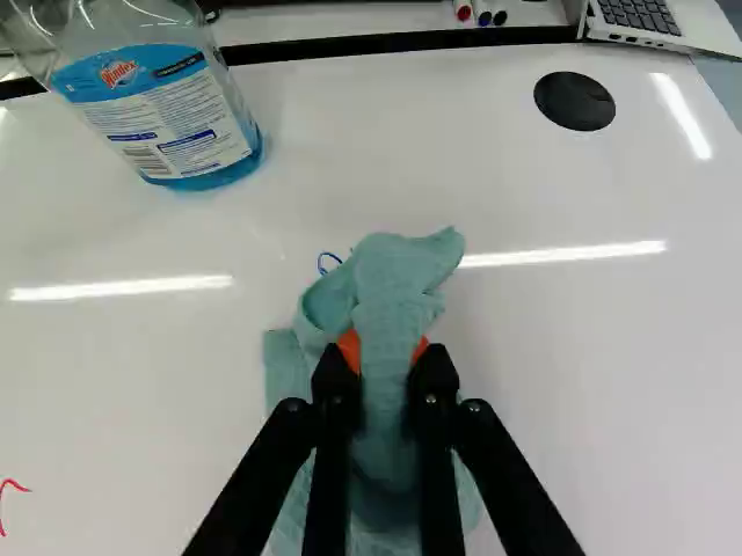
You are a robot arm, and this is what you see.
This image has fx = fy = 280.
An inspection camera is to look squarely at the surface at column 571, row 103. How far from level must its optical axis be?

~89°

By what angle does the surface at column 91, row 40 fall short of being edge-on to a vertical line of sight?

~46°

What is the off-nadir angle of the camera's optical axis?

~20°

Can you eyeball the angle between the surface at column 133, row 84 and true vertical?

~5°

